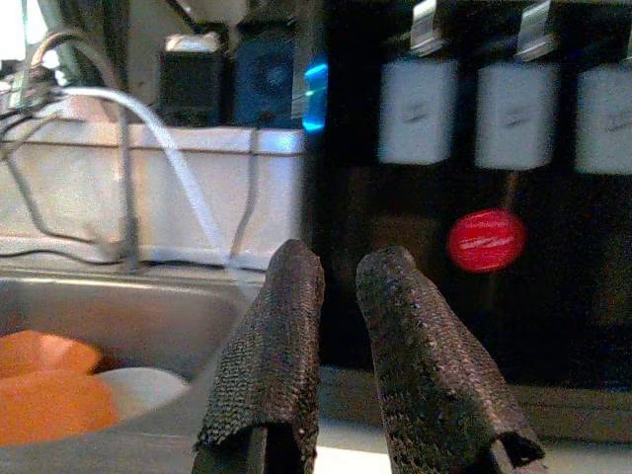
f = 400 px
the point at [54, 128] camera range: 61 cm
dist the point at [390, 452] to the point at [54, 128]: 71 cm
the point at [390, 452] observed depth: 7 cm
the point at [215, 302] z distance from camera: 54 cm
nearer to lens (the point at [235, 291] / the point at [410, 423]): the point at [410, 423]
